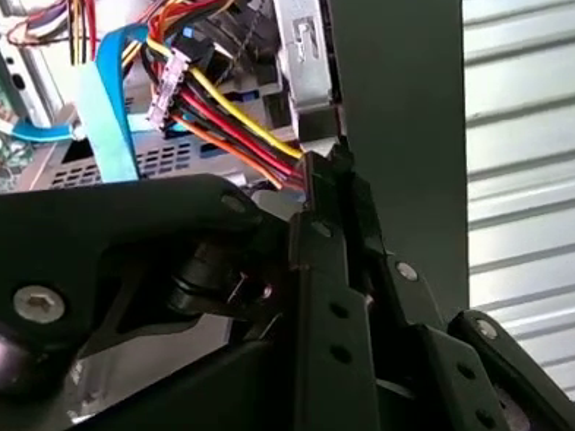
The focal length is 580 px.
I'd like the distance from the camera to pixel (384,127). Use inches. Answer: 6.7 inches
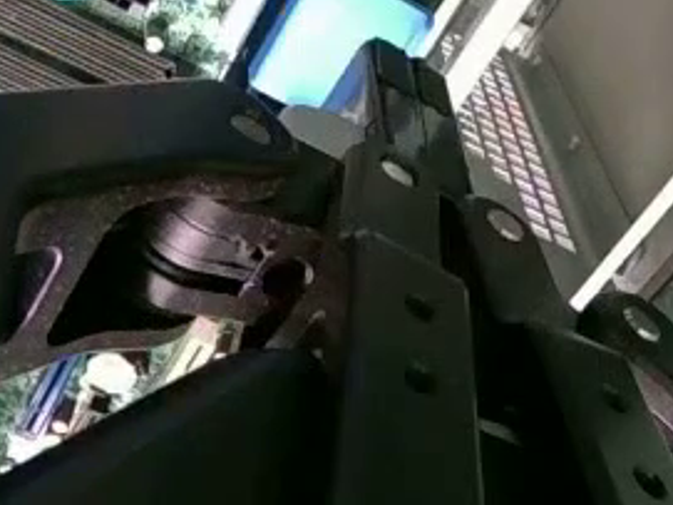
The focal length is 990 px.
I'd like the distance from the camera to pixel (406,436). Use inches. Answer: 3.1 inches
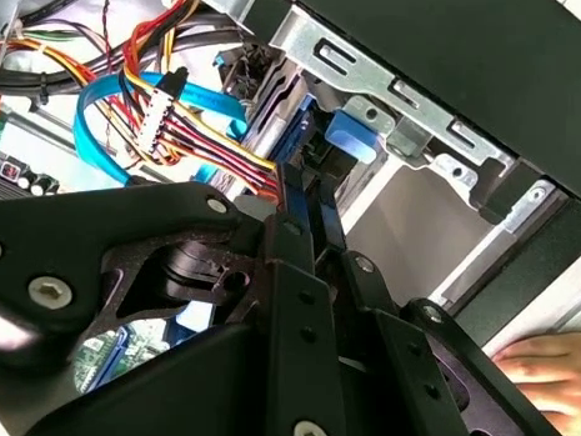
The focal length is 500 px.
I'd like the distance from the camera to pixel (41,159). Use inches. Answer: 11.9 inches
